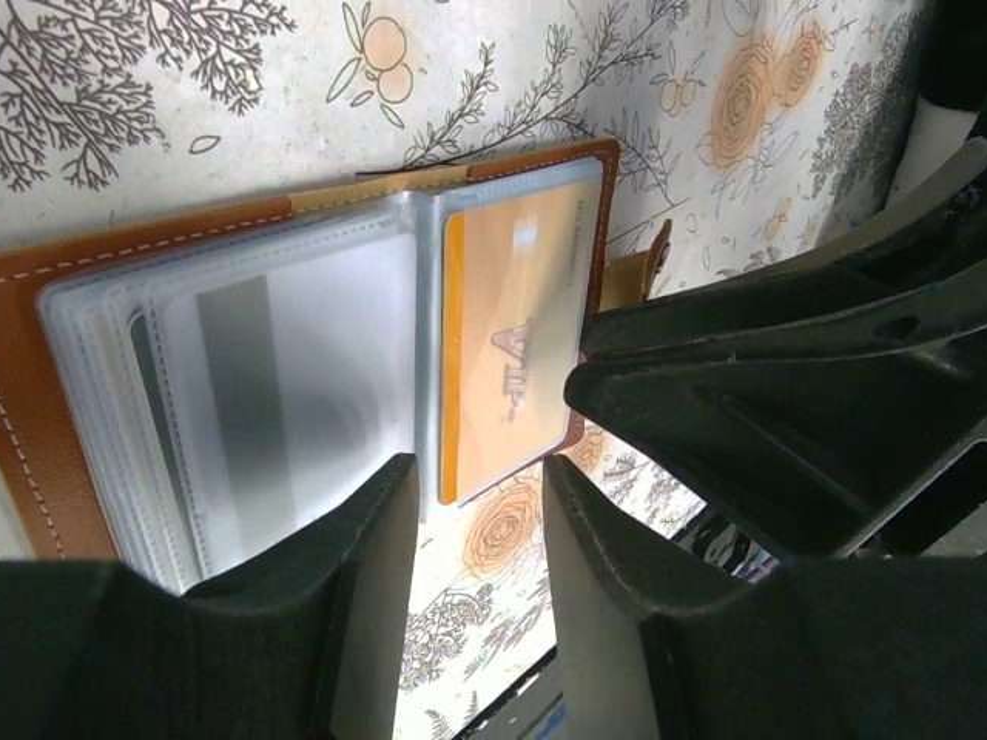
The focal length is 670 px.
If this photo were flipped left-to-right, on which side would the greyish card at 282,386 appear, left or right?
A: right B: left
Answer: A: right
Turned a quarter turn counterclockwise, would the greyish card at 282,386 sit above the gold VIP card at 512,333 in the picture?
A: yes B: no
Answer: B: no
